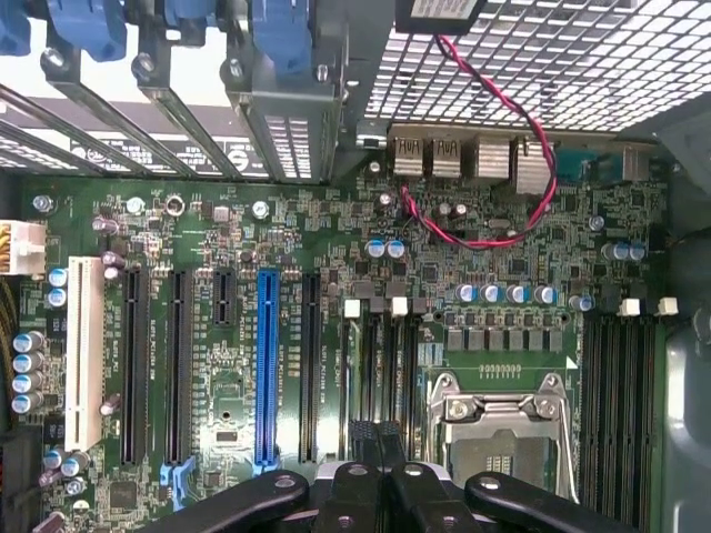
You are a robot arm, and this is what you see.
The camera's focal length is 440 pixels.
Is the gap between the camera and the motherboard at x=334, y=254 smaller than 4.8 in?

no

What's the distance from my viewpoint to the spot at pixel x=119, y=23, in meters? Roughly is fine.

Roughly 0.09 m from the viewpoint.

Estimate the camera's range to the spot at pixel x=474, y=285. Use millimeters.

220 mm from the camera.

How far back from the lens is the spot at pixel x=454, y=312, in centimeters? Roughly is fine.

Around 22 cm.

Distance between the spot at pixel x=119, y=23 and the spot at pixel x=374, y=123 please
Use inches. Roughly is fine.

About 4 in apart.

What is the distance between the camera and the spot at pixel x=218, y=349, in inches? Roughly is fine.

It's 8 in away.

